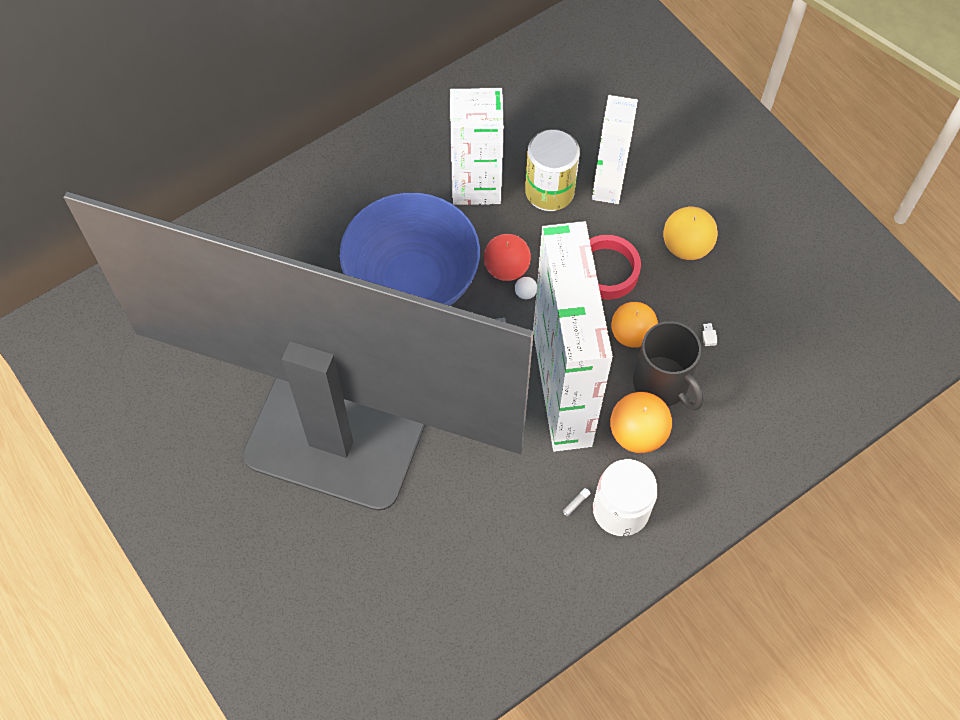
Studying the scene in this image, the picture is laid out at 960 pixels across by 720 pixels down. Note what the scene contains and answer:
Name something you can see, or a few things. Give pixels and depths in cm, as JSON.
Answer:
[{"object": "box", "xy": [614, 148], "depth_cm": 177.6}, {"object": "USB stick", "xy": [709, 335], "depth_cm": 179.3}]

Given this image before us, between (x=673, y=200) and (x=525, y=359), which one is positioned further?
(x=673, y=200)

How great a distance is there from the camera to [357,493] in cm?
168.7

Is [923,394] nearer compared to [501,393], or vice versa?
[501,393]

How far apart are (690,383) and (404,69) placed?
0.729 m

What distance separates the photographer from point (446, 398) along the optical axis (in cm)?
148.4

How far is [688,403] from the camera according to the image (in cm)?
172.1

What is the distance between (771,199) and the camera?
6.243 ft

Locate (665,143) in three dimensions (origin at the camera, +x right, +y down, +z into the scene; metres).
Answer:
(0.285, -0.332, 1.946)

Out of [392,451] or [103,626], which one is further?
[103,626]

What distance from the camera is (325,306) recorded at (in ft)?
4.496

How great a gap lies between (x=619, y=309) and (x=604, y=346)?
0.296m

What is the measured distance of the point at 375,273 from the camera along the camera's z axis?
1836mm

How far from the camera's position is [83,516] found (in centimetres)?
248.3

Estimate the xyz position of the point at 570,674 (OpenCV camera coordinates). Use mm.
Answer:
(168, 584, 2354)

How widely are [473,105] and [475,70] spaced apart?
0.288 meters

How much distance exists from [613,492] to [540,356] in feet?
0.799

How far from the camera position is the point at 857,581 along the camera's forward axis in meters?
2.433
